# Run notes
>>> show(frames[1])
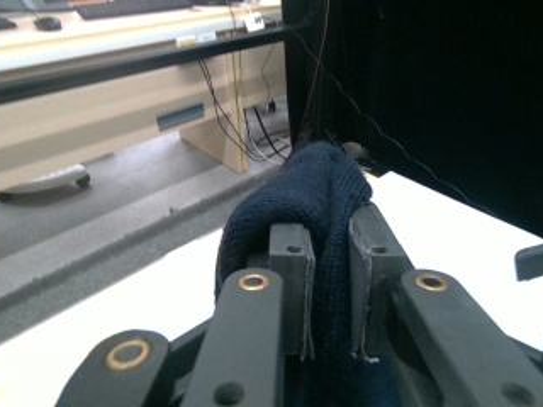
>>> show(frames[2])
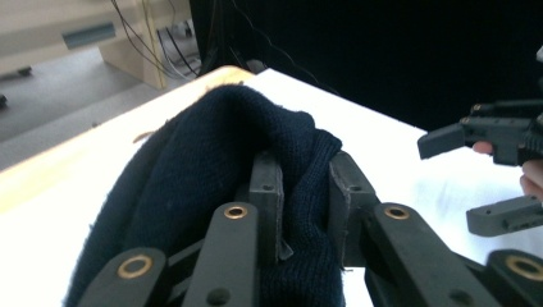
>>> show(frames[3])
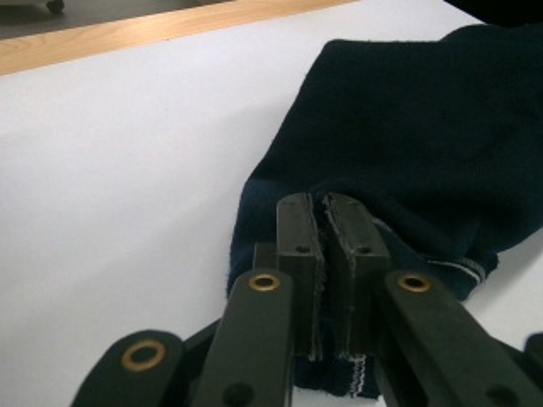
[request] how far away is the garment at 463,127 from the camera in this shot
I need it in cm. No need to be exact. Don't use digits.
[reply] nineteen centimetres
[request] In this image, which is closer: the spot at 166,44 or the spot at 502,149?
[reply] the spot at 502,149
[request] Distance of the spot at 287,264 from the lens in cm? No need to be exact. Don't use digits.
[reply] eight centimetres
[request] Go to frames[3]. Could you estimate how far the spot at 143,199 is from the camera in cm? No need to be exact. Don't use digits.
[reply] twenty-three centimetres
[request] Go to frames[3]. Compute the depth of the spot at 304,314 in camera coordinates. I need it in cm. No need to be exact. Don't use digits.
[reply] eight centimetres
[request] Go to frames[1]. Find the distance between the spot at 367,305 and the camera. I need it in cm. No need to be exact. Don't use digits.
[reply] eight centimetres
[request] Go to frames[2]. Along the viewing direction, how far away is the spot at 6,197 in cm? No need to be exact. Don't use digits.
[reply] thirty centimetres
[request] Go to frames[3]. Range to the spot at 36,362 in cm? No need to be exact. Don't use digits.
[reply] sixteen centimetres
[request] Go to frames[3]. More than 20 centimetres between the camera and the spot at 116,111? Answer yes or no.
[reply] yes
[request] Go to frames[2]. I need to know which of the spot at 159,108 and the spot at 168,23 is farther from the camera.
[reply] the spot at 168,23
